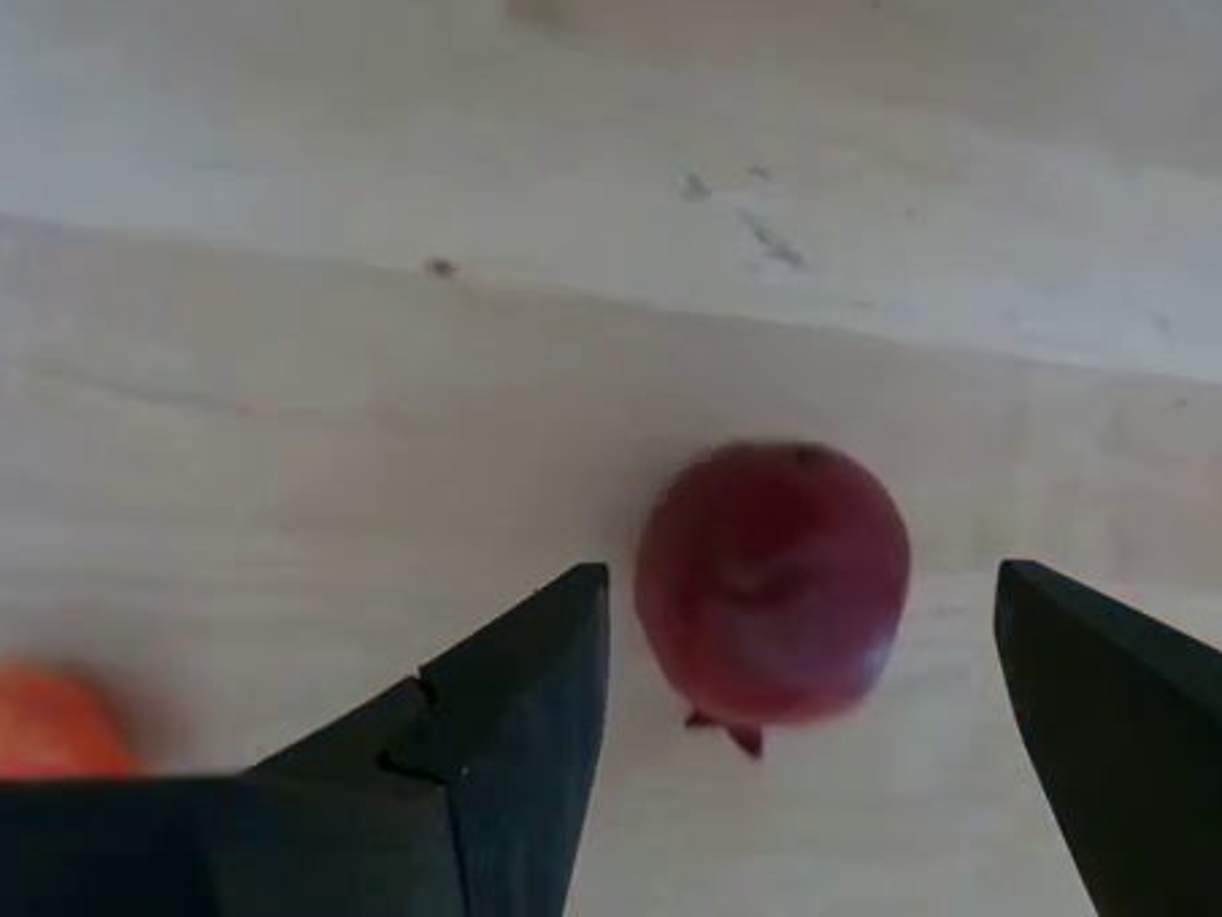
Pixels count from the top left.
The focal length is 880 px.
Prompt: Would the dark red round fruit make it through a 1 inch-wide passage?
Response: nope

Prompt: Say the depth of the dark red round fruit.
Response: Estimated at 5.2 inches.

